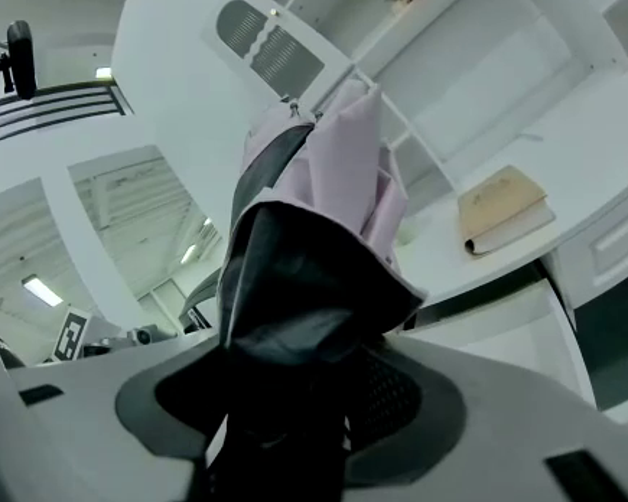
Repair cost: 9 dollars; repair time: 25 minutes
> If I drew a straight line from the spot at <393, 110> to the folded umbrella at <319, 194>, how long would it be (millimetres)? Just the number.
655
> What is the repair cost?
9 dollars
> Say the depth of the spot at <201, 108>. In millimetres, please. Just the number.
1141
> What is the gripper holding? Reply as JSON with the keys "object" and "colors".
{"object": "umbrella", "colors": ["pink", "black"]}
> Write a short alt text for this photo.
A gripper holds a bunched-up pink and black umbrella beside a white desk with a tan item on it.
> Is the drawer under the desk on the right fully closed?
No, it's open.
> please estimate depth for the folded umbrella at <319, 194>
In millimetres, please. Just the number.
90
